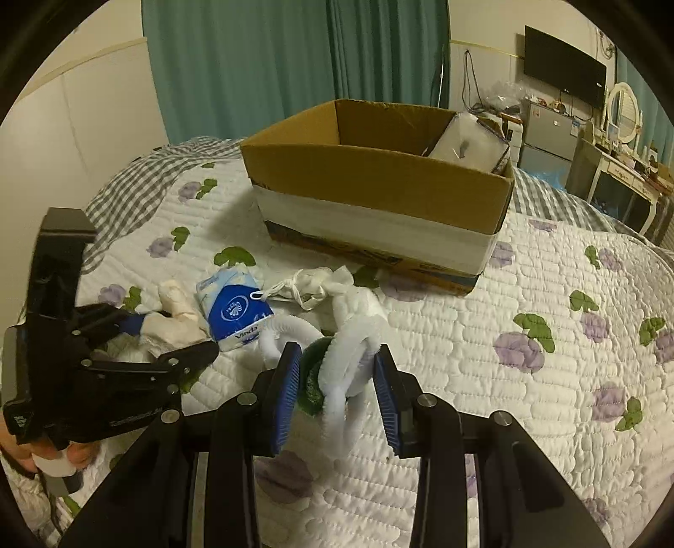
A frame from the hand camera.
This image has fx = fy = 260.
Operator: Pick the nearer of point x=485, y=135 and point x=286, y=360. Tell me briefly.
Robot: Point x=286, y=360.
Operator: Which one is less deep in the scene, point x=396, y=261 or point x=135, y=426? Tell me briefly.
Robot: point x=135, y=426
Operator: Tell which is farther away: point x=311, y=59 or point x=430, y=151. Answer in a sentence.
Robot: It's point x=311, y=59.
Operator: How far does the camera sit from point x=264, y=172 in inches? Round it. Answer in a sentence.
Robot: It's 8 inches away.
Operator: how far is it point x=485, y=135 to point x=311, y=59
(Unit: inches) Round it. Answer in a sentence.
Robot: My estimate is 73 inches.
